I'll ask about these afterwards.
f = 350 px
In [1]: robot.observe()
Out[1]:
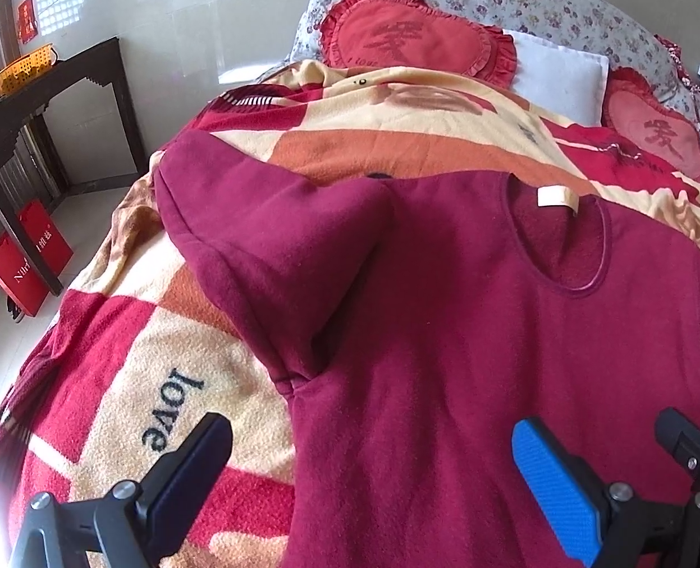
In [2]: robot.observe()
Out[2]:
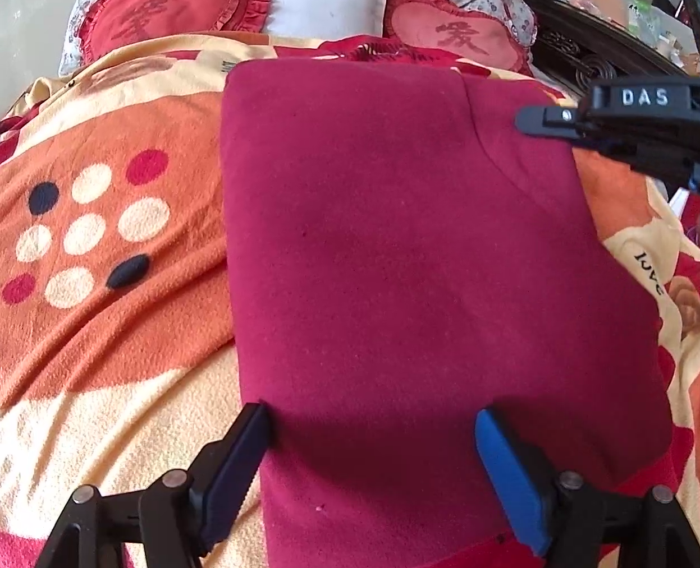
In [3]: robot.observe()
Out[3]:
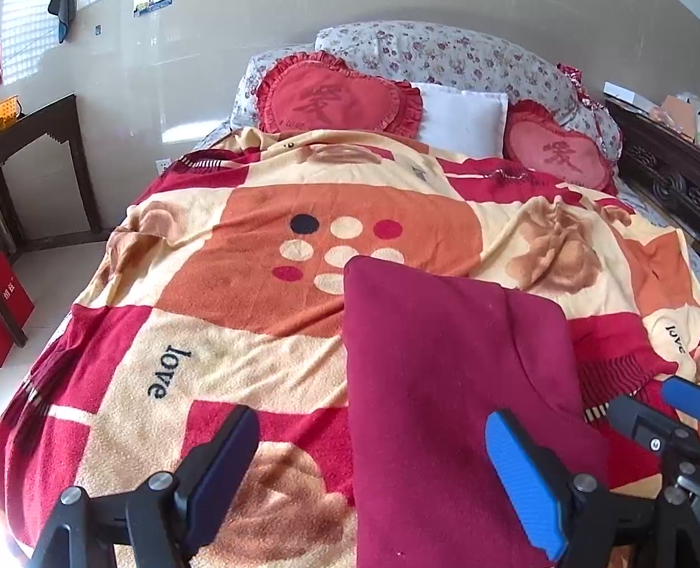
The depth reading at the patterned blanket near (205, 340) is 29.9 centimeters.
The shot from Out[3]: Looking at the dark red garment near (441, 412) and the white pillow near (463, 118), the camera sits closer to the dark red garment.
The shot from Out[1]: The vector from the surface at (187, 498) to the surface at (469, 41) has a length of 82.2 centimeters.
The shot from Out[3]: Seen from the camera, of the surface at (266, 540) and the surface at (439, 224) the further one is the surface at (439, 224).
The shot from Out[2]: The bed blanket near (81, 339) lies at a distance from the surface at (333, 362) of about 15.4 centimeters.
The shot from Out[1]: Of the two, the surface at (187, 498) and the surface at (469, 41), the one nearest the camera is the surface at (187, 498).
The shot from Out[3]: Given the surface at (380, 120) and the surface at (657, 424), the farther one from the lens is the surface at (380, 120).
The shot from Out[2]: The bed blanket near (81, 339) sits 15.2 centimeters from the camera.
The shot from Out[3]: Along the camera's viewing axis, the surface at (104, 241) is 149.2 centimeters out.
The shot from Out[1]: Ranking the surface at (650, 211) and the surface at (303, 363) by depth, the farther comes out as the surface at (650, 211).
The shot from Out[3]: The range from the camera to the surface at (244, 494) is 20.2 centimeters.
